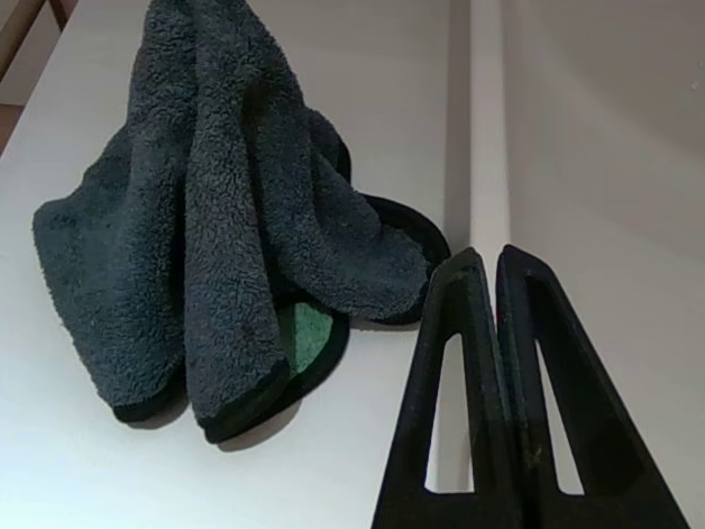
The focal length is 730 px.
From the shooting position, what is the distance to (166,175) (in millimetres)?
240

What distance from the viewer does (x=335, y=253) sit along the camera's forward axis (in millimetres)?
291

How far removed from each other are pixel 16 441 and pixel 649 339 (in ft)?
0.89

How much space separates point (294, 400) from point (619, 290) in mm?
175

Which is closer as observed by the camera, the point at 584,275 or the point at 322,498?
the point at 322,498

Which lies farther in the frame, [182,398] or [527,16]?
[527,16]

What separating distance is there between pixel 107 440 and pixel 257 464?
0.06m

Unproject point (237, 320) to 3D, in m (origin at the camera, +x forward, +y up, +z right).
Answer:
(0.249, -0.019, -0.038)

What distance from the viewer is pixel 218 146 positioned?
0.775 ft

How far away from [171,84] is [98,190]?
0.220 ft

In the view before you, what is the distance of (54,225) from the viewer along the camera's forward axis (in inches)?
11.13

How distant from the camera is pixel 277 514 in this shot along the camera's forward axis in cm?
25.7

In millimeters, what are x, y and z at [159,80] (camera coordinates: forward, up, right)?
(238, 57, -59)

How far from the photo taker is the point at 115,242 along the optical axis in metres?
0.25

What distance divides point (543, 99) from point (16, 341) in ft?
0.98

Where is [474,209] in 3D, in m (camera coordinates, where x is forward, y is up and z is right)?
(0.267, 0.020, 0.045)

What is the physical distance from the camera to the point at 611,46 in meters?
0.41

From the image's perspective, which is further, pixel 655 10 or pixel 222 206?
pixel 655 10

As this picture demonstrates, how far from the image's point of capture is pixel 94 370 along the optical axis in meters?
0.27

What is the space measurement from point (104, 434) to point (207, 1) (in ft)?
0.52

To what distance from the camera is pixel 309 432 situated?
0.910ft
